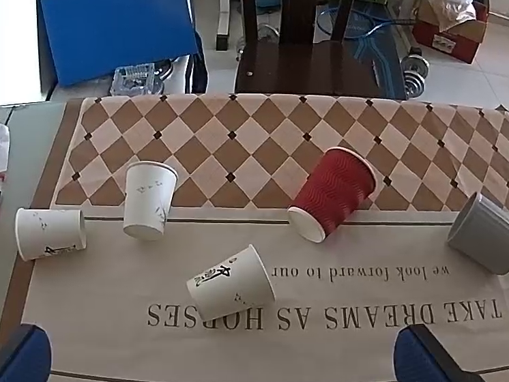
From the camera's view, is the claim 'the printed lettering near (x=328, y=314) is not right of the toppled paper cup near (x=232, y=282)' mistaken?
Yes.
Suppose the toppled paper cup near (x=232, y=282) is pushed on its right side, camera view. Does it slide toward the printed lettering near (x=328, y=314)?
No.
